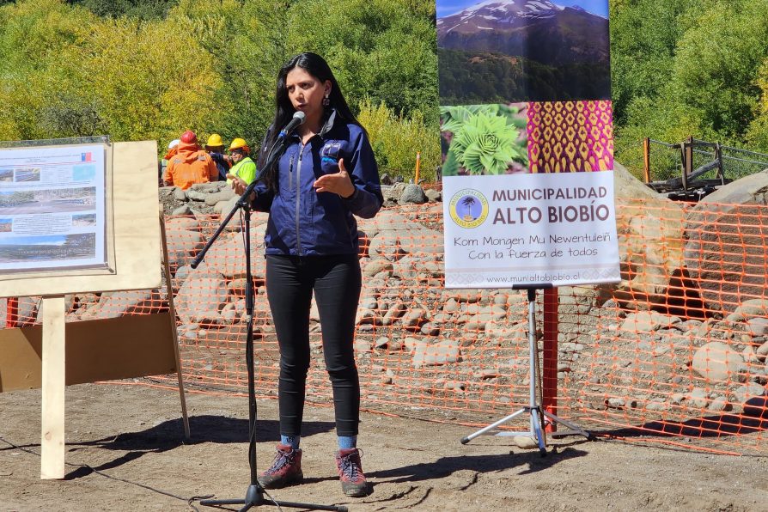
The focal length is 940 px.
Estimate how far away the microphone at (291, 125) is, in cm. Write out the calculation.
Opposite edges: (303, 112), (282, 139)
True size across the view ~ 14.3 cm
Size in the image = sqrt((303 - 282)**2 + (139 - 112)**2) = 34 px
Depth = focal length * true size / size in the image = 940 * 14.3 / 34 = 395.4 cm
